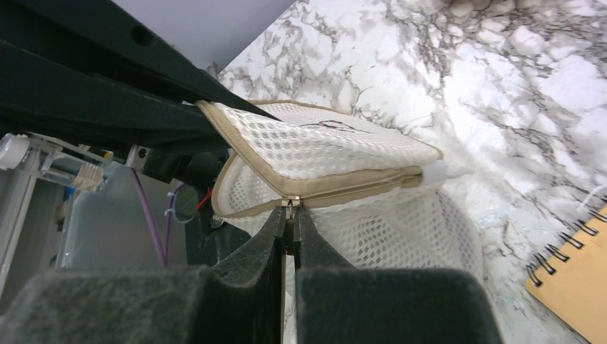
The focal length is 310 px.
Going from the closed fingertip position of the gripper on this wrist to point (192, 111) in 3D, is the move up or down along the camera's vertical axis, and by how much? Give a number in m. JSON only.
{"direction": "up", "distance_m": 0.048}

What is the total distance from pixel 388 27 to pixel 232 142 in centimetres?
35.1

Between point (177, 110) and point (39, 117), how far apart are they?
0.052 m

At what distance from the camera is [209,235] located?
0.451 meters

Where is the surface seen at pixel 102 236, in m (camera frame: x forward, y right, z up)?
(0.653, -0.433, -0.133)

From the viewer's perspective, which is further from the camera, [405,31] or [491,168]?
[405,31]

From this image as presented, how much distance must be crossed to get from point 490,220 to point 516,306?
0.219 ft

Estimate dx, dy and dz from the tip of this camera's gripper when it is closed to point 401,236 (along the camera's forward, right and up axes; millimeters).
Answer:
(24, 61, -17)

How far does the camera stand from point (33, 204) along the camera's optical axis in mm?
1891

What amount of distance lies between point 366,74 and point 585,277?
29.9 centimetres

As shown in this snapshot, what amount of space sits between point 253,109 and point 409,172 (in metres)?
0.084

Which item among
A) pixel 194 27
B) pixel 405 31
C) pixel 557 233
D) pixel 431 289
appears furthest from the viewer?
pixel 194 27

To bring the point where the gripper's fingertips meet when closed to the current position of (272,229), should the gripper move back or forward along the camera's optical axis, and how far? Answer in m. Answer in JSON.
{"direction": "back", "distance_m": 0.040}

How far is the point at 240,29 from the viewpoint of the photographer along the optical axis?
627mm

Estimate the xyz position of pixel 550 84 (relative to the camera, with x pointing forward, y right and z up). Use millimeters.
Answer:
(271, 217, 79)

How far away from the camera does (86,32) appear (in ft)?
0.395

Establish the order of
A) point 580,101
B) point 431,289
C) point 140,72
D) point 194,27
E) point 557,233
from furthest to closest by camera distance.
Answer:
point 194,27, point 580,101, point 557,233, point 140,72, point 431,289

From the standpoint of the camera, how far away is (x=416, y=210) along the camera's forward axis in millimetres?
174

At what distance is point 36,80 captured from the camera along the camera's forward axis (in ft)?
0.368

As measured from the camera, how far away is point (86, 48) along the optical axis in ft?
0.412

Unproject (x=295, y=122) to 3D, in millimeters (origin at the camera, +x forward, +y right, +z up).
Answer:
(167, -5, 28)

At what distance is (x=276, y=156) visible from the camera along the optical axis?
0.479 feet

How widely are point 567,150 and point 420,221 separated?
0.549ft

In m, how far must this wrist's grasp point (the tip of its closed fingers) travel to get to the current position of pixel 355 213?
0.033

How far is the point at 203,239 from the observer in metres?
0.453

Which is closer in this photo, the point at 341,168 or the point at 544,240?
the point at 341,168

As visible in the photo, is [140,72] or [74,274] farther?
[140,72]
